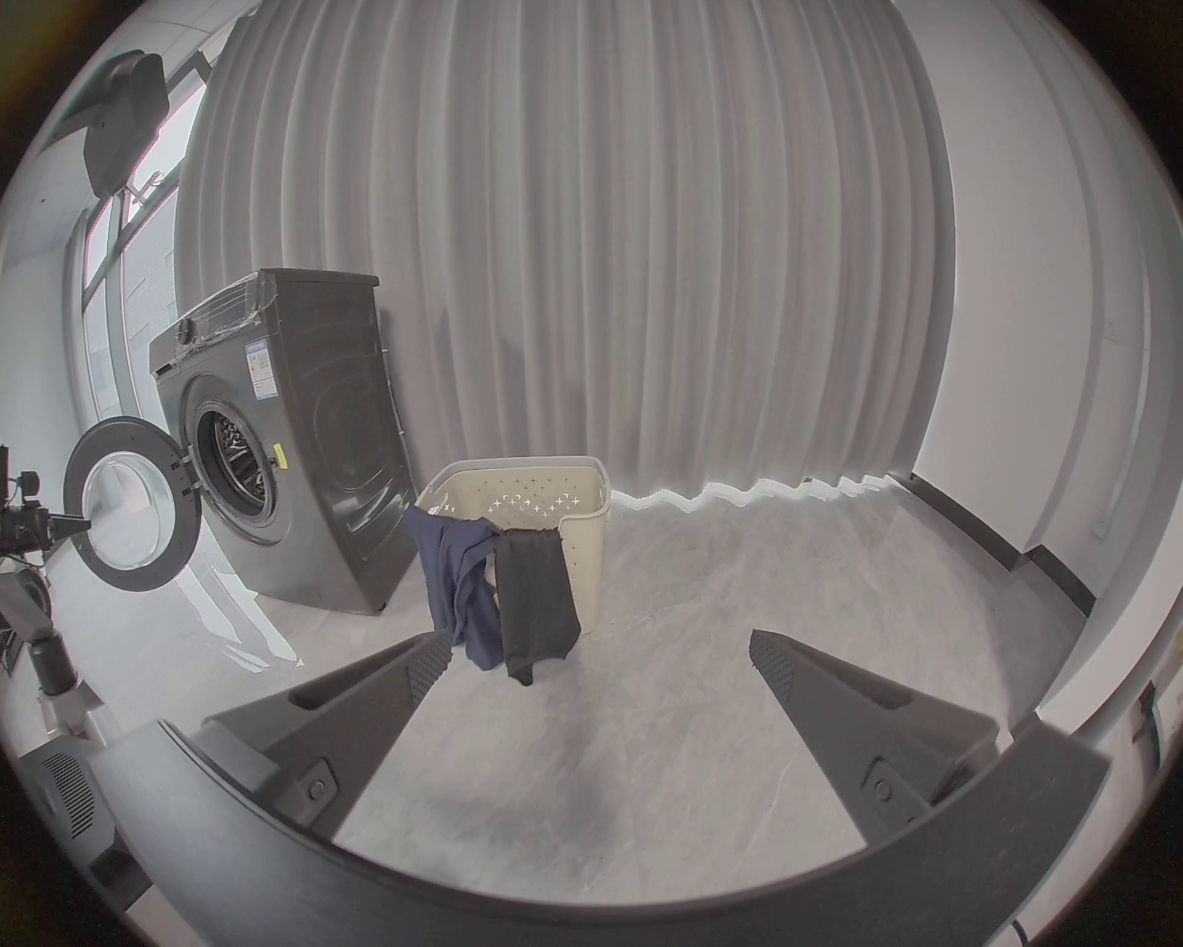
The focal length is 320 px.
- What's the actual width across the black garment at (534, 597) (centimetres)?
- Probably around 14.1 centimetres.
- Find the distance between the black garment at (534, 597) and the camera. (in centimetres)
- Maybe 54.9 centimetres.
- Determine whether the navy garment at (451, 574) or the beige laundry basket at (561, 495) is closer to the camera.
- The navy garment is closer to the camera.
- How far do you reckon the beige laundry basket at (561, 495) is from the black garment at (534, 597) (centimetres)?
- 29.4 centimetres or so.
